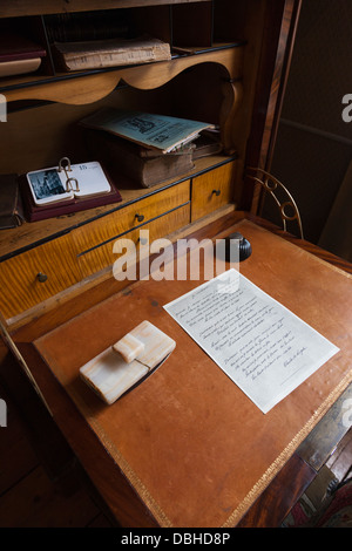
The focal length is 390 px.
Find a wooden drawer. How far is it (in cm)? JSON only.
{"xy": [130, 217], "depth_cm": 83.4}
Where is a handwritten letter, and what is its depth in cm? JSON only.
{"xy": [251, 337], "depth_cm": 73.3}
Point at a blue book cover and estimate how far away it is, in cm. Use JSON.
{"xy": [147, 128], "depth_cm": 82.8}
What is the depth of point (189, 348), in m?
0.72
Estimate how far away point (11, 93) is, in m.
0.60
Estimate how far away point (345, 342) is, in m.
0.72
